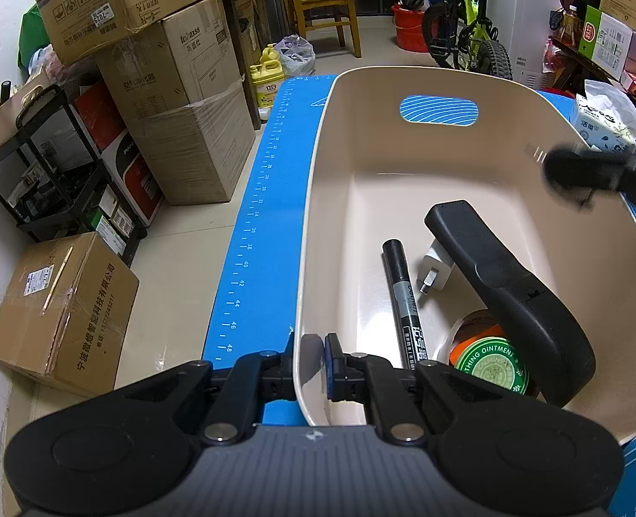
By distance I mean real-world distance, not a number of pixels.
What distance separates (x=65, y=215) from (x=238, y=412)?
878 millimetres

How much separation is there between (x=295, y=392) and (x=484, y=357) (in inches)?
4.97

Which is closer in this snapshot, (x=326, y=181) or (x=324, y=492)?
(x=324, y=492)

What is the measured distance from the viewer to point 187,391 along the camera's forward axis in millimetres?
69

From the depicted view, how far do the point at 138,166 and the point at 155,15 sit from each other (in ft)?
1.712

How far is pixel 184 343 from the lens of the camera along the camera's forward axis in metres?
0.736

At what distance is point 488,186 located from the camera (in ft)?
0.981

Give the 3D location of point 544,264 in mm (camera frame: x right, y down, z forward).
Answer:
(203, 4, 231)

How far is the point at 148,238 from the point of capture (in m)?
0.957

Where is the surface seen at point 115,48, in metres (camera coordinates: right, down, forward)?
(-0.501, -0.528, 0.537)

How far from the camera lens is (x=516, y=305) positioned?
15.8cm

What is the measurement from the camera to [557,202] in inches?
8.36

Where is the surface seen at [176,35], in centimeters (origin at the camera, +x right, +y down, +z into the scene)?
(-33.8, -53.7, 56.6)

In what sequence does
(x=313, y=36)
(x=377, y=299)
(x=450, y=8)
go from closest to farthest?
(x=377, y=299) → (x=450, y=8) → (x=313, y=36)

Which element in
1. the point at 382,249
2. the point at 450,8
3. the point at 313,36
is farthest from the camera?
the point at 313,36

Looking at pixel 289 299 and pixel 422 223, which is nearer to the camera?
pixel 289 299

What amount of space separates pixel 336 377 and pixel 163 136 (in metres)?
0.915

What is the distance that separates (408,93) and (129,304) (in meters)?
0.867

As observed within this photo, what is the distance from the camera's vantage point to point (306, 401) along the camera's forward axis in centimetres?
9.4

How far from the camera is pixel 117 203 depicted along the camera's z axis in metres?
0.831

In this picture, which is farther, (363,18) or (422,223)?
(363,18)

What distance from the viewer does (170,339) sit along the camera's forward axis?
0.743m

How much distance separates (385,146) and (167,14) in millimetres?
668
